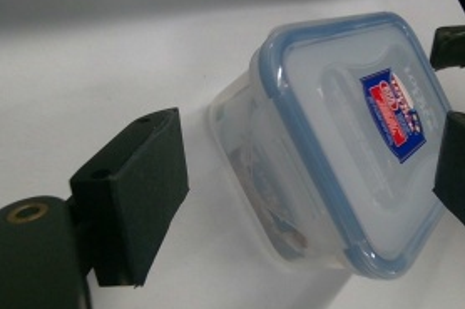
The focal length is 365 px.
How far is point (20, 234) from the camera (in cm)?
6.1
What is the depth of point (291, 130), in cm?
11.0
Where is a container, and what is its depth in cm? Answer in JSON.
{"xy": [334, 134], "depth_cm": 12.0}
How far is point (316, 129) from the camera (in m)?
0.115
